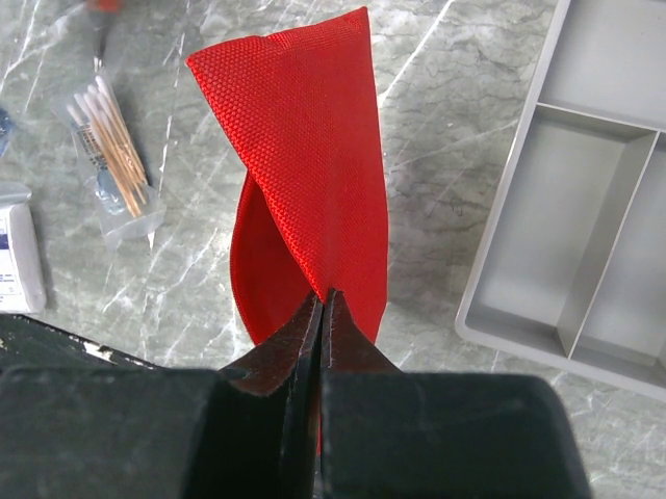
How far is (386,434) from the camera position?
0.031 meters

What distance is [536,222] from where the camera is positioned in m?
0.272

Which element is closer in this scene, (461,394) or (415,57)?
(461,394)

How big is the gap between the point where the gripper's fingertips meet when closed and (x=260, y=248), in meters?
0.039

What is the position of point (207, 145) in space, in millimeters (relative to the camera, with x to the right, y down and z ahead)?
(-104, -80, 318)

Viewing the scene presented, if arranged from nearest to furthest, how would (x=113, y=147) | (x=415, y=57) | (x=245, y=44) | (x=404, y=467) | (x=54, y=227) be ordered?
(x=404, y=467)
(x=245, y=44)
(x=415, y=57)
(x=113, y=147)
(x=54, y=227)

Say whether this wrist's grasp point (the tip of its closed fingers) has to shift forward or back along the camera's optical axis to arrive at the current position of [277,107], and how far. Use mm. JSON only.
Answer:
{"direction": "back", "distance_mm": 35}

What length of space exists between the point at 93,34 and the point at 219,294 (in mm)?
233

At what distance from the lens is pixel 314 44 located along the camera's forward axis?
0.133 meters

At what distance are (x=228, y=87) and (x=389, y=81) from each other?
20.1 cm

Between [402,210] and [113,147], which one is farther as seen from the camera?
[113,147]

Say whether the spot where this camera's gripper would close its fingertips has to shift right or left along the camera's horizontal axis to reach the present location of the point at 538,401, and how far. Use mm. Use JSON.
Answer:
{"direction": "right", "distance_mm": 21}

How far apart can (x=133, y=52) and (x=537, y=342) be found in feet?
1.203

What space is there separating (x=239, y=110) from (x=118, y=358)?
0.343 metres

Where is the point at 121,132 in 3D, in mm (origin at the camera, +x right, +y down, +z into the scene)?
(-172, -90, 318)

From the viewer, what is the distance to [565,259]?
272 millimetres

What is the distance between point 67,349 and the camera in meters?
0.378

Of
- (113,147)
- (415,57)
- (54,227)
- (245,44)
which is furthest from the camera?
(54,227)

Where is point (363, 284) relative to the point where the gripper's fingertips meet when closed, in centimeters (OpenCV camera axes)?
(1.5, -0.3, 2.7)

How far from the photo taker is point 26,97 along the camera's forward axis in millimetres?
348

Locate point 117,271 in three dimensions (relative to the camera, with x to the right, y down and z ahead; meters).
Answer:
(-0.195, 0.021, 0.354)

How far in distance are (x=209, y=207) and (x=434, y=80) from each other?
0.632 feet

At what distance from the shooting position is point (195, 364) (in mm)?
350

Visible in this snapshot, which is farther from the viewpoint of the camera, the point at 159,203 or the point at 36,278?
the point at 36,278

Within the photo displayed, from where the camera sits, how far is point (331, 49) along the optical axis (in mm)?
142

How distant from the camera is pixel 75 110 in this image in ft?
1.005

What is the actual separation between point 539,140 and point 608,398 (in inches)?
7.25
